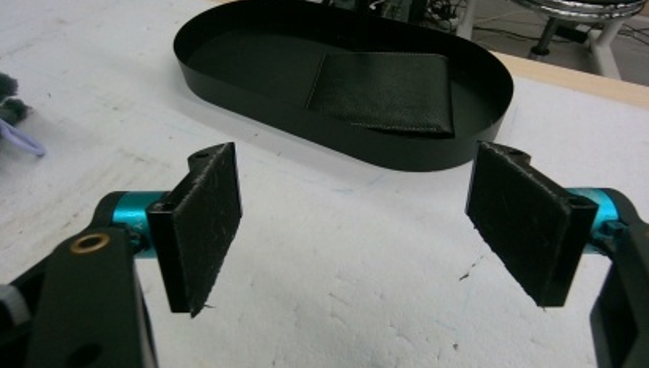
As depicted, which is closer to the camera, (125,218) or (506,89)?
(125,218)

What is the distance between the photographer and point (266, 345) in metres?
0.166

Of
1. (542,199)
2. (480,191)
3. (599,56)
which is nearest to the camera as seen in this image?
(542,199)

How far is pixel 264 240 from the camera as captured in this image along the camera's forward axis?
203 millimetres

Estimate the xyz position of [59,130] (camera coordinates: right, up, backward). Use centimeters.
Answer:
(-21.2, 4.3, -27.3)

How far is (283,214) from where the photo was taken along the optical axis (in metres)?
0.216

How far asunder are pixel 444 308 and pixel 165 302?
0.476ft

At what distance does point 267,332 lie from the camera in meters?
0.169

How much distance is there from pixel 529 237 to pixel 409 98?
196 mm

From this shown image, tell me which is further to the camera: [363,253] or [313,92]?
[313,92]

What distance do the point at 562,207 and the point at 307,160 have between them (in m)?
0.186

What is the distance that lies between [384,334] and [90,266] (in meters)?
0.141

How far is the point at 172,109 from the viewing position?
286mm

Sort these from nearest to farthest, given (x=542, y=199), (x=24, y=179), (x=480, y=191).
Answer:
1. (x=542, y=199)
2. (x=480, y=191)
3. (x=24, y=179)

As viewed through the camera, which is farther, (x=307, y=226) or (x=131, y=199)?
(x=307, y=226)

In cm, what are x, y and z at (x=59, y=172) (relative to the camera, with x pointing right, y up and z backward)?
(-18.8, 0.8, -24.2)

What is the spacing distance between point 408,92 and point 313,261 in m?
0.154

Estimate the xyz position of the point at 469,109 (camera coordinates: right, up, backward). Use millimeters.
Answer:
(119, 61, -279)

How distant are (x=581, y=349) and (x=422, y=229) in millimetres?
93

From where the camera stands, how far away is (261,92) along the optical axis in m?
0.302

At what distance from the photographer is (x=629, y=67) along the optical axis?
145.6 centimetres

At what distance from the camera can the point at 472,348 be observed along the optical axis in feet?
0.534

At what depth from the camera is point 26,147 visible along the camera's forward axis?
25.3 cm
